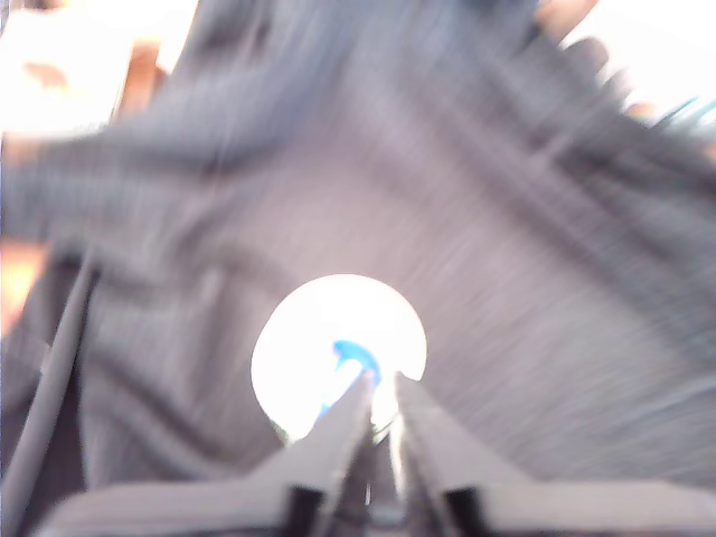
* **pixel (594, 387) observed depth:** 332 mm
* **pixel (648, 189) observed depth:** 411 mm
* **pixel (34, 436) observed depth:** 284 mm
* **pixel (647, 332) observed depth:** 353 mm
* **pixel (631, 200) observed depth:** 406 mm
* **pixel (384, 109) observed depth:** 441 mm
